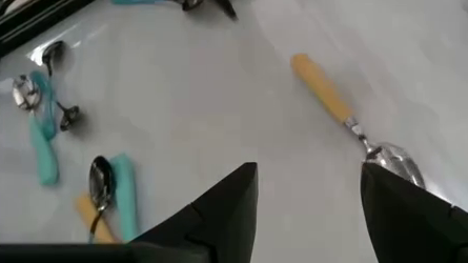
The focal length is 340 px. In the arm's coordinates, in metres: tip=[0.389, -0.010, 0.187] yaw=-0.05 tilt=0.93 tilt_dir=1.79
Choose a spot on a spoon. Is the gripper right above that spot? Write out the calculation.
Spoon: pixel (346, 113)
Where the gripper would land: (373, 259)
Offset right in the image ~ -0.006 m
Offset up in the image ~ 0.127 m
Image right, in the arm's axes = (cos(yaw), sin(yaw)) = (cos(-0.05), sin(-0.05)) = (0.999, -0.050)
Image up, in the arm's axes = (-sin(yaw), cos(yaw)) = (0.050, 0.999)
Move = offset right * image right + offset up * image up = -0.006 * (0.999, -0.050) + 0.127 * (0.050, 0.999) = (0.000, 0.127) m
New position = tip + move = (0.389, -0.010) + (0.000, 0.127) = (0.389, 0.117) m
Distance to move = sqrt(0.000**2 + 0.127**2) = 0.127 m
Lined up (within 0.02 m)? 0.127 >= 0.02, so no
